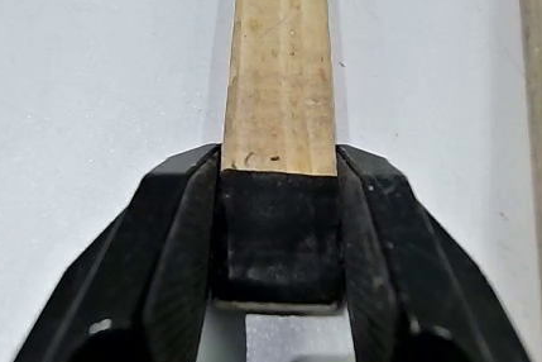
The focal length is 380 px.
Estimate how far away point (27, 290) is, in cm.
9.0
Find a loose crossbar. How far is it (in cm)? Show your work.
Pixel: (281, 29)
Edge pixels: (228, 93), (332, 93)
Apparent size = 332 - 228 = 104 px
Real size: about 2.8 cm
Depth = focal length * real size / apparent size = 380 * 2.8 / 104 = 10.2 cm
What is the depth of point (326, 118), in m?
0.099
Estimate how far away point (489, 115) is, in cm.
11.6
